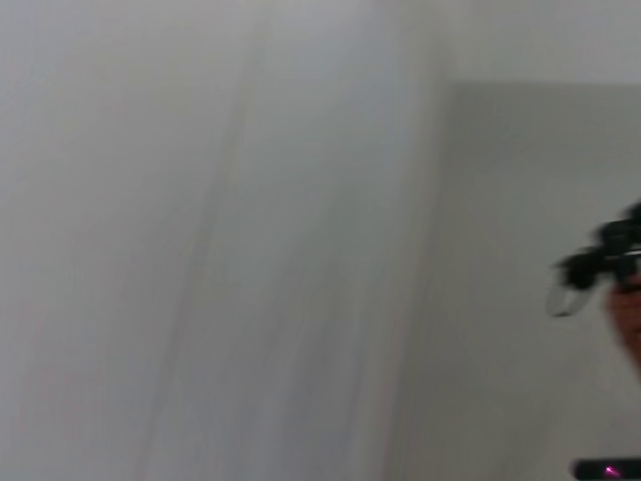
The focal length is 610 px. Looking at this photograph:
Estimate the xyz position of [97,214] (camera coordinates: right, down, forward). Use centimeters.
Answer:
(-17.3, -2.3, 49.2)

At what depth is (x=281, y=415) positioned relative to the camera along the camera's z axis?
0.90 meters

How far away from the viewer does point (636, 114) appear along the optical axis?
1.68 metres

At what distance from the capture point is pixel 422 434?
1.59m

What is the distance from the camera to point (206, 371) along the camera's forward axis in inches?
26.80

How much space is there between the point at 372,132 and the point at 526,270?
0.73m

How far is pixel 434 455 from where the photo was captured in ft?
5.15

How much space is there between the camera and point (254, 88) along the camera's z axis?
707 mm

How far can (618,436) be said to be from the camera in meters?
1.47

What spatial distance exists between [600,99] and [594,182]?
0.822ft

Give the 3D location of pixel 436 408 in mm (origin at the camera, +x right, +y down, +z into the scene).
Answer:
(320, 432, 1603)

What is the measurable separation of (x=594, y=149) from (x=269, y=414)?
1272 millimetres

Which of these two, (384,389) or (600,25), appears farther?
(600,25)

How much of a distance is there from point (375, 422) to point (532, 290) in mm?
560

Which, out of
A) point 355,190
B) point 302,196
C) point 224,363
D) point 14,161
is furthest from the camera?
point 355,190

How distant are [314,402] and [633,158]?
3.827 ft

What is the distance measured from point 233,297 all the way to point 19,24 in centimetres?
39.1

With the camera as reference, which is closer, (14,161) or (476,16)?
(14,161)

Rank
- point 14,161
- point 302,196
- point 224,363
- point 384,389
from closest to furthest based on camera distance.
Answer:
point 14,161
point 224,363
point 302,196
point 384,389

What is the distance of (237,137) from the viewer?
2.245ft

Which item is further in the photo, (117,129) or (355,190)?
(355,190)

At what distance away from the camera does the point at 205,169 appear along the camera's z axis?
631mm

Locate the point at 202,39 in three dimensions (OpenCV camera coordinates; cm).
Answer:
(-10.8, -19.9, 59.7)
